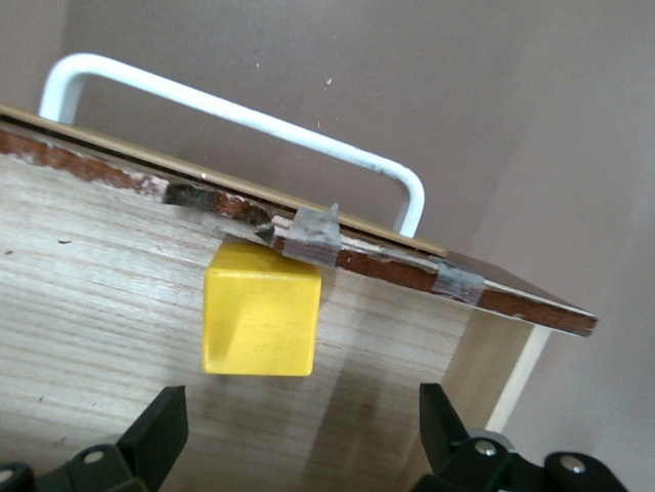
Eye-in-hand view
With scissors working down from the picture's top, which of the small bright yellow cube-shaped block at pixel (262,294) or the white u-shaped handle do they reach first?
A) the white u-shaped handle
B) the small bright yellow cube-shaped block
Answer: A
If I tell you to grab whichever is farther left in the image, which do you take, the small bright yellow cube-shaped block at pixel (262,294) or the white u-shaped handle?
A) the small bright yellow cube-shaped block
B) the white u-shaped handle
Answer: B
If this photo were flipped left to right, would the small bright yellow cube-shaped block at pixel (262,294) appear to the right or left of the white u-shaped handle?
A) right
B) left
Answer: B
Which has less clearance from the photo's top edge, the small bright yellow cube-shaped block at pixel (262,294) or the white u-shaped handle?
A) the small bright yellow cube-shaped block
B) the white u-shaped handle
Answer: B
